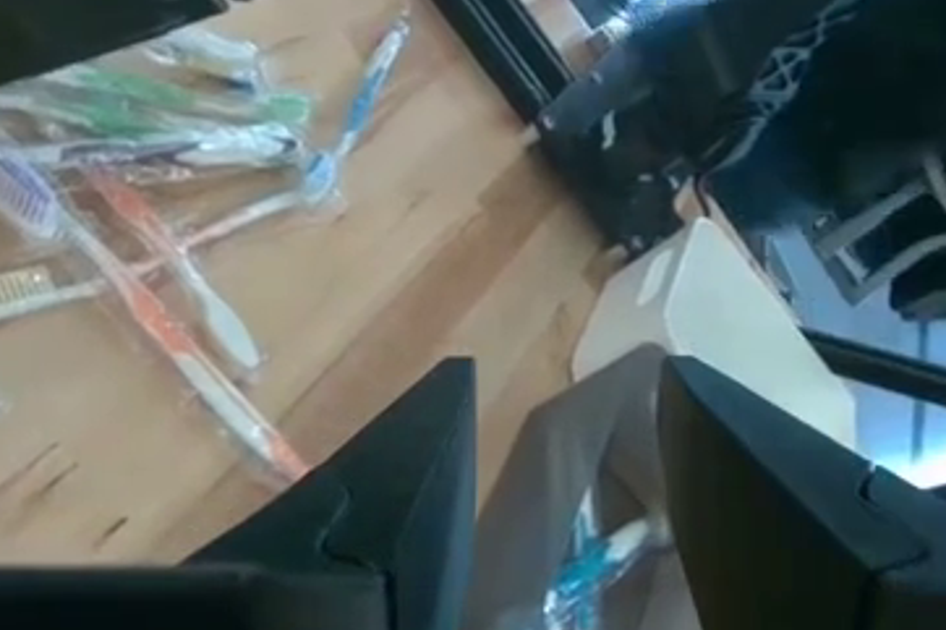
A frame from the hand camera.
Prompt: What advance is still needed to bring the fingertips level with the toothbrush seen at 228,333?
Response: 0.232 m

Prompt: Please report the left/right offset of the toothbrush seen at 228,333 from the gripper.
Response: left by 0.131 m

